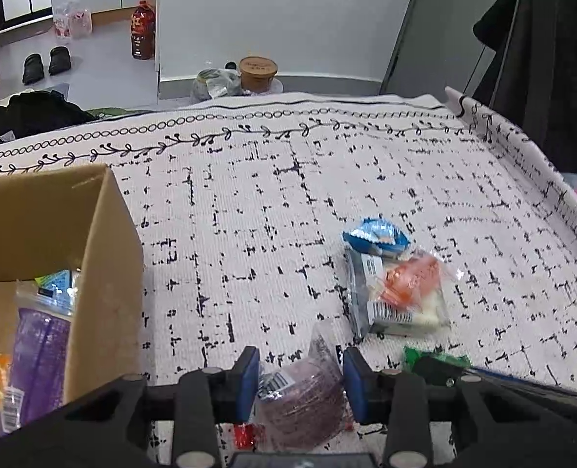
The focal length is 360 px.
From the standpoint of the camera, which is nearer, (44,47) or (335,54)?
(335,54)

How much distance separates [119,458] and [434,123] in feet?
1.55

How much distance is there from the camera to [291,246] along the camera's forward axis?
28.7cm

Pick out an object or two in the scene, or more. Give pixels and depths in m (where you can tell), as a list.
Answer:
- patterned tablecloth (257,217): 0.304 m
- small red wrapper (244,434)
- open cardboard box (28,232): 0.202 m
- purple packet (40,363): 0.140 m
- clear wrapper (301,404)

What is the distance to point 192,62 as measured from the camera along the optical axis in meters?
1.24

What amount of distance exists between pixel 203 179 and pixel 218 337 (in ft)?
0.51

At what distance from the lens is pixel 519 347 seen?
0.24m

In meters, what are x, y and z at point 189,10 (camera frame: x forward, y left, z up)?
(1.078, 0.355, 0.802)

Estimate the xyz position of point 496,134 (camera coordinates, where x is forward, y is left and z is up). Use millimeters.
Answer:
(414, -273, 139)

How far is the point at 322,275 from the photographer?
27.2 centimetres

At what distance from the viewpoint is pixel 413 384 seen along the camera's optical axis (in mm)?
87

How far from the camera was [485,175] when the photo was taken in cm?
37.8

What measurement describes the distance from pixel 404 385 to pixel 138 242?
19.3 centimetres

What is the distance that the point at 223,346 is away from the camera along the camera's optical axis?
0.23 m

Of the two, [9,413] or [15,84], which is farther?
[15,84]

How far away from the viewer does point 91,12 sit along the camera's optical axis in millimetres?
1807

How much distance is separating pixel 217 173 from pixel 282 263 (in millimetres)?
118

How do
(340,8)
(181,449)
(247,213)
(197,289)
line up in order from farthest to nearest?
(340,8)
(247,213)
(197,289)
(181,449)
